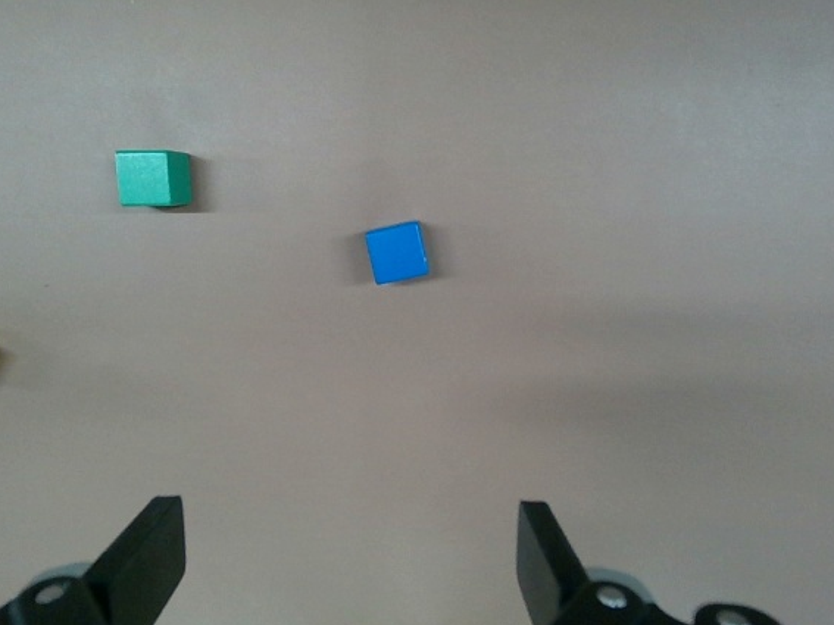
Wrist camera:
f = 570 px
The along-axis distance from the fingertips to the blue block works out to 36.3 cm.
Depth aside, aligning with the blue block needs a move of 1.8 cm right and 6.6 cm up.
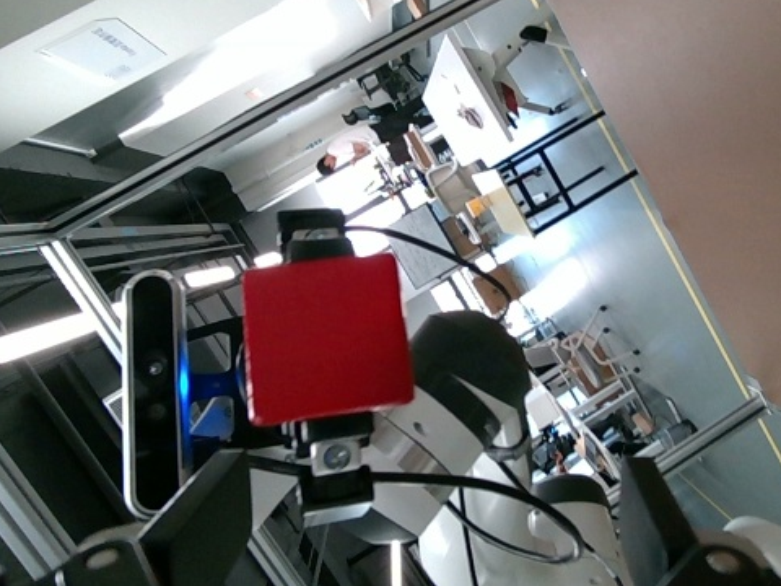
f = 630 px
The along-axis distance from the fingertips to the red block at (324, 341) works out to 8.4 cm.
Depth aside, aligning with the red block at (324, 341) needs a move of 5.0 cm left and 1.1 cm up.
